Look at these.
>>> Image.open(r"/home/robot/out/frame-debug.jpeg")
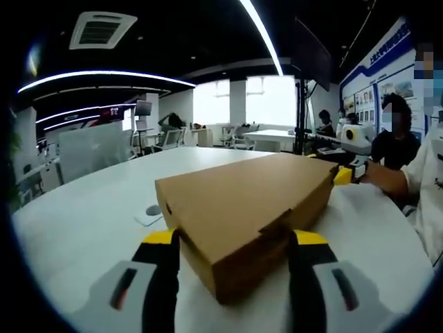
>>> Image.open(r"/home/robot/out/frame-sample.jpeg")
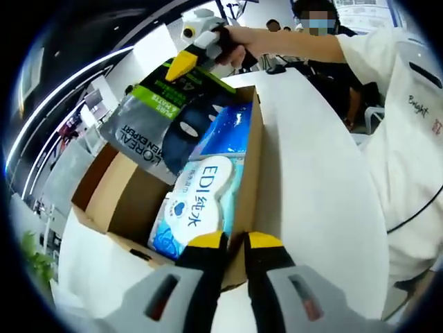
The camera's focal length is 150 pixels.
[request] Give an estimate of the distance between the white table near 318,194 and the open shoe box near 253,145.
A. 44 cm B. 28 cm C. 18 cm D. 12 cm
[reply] D
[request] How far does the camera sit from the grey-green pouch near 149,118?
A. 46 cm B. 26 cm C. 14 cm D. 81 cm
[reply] C
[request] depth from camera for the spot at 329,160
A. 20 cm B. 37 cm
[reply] A
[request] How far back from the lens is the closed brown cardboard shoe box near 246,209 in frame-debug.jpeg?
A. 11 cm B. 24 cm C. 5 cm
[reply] A
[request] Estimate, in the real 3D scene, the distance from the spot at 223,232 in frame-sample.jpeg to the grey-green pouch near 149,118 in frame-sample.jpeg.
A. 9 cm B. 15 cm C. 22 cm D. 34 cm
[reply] B
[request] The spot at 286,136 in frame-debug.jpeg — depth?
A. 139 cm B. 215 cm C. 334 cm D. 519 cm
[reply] B
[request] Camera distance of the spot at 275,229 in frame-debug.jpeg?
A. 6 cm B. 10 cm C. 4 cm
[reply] B
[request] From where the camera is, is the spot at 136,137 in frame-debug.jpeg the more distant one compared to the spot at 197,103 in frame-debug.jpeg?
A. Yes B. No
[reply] B
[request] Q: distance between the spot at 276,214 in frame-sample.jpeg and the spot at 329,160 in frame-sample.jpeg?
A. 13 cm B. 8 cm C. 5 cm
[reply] A
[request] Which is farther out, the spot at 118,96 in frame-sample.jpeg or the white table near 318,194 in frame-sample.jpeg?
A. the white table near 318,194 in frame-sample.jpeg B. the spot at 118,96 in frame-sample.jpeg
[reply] B
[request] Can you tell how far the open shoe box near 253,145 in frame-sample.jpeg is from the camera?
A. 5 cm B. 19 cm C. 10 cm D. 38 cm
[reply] B
